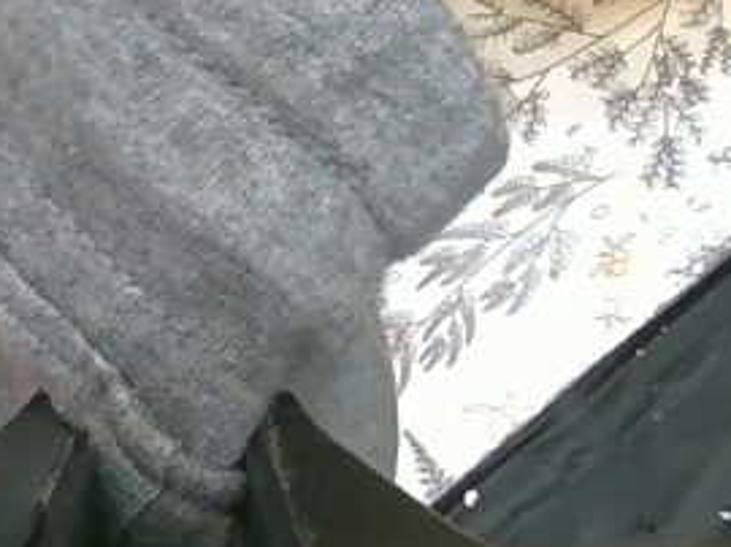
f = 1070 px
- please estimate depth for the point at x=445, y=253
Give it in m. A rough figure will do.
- Approx. 0.34 meters.
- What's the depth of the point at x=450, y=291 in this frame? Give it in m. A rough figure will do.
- Approx. 0.34 meters.
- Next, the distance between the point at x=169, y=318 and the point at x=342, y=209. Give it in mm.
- Approx. 21 millimeters.
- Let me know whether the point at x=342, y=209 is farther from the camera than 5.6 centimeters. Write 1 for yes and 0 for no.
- 1
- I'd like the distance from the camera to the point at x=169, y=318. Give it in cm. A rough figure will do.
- Approx. 11 centimeters.
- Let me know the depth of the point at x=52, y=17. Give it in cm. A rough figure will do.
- Approx. 10 centimeters.
